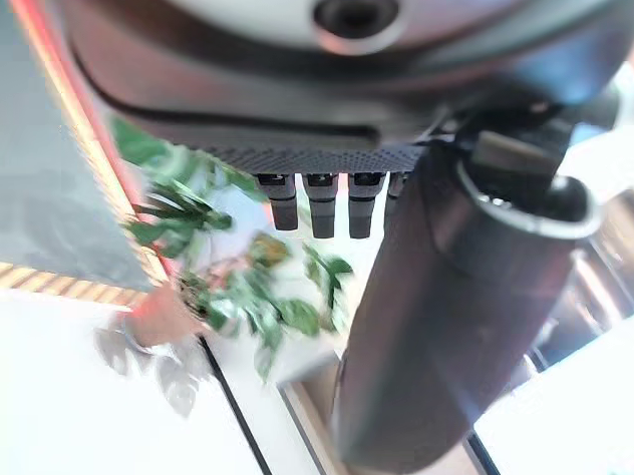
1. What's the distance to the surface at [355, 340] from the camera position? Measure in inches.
3.1in
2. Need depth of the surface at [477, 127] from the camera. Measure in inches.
2.0in
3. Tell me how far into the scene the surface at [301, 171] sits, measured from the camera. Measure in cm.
10.0cm
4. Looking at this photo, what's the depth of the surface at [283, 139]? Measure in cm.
6.2cm
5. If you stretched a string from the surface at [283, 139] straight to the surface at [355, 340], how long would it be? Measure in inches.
2.1in
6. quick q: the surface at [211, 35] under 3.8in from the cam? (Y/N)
Y
